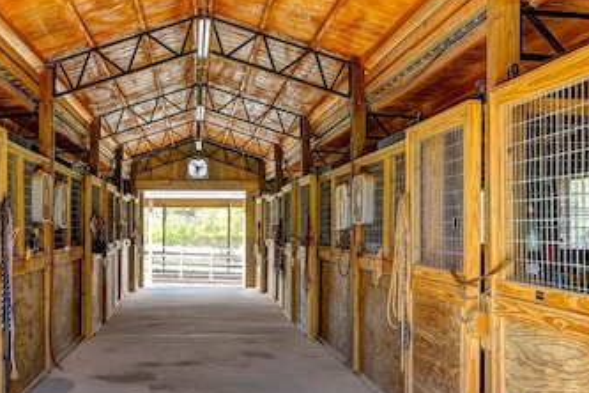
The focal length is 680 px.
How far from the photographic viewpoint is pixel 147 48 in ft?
28.1

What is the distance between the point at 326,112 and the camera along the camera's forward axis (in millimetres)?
9858

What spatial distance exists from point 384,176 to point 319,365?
8.22 ft

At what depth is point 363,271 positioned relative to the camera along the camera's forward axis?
6850 millimetres

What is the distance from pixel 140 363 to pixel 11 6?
12.6ft

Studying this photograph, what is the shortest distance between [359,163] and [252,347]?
2.89 m

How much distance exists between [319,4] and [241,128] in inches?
294

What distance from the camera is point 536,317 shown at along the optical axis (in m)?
3.18

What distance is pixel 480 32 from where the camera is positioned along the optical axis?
4688 mm

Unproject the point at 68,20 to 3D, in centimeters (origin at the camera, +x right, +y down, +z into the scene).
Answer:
(-217, -169, 638)

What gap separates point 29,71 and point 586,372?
6044 millimetres

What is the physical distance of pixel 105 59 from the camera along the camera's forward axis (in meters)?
7.94

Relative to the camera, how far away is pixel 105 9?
6.52 m

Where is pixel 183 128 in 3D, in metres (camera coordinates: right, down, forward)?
(-2.44, -1.49, 14.72)

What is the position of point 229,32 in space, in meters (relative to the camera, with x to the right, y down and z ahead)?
(-0.79, -1.96, 8.15)

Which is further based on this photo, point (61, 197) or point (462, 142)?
point (61, 197)

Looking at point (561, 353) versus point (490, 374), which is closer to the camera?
point (561, 353)

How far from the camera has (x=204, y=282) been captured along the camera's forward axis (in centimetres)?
1827

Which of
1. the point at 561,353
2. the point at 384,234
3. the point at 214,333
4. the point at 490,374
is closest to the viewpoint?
the point at 561,353

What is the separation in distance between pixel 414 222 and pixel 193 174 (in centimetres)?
1171

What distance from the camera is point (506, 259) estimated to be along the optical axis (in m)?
3.53

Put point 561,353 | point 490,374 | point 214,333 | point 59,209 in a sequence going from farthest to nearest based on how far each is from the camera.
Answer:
point 214,333 → point 59,209 → point 490,374 → point 561,353
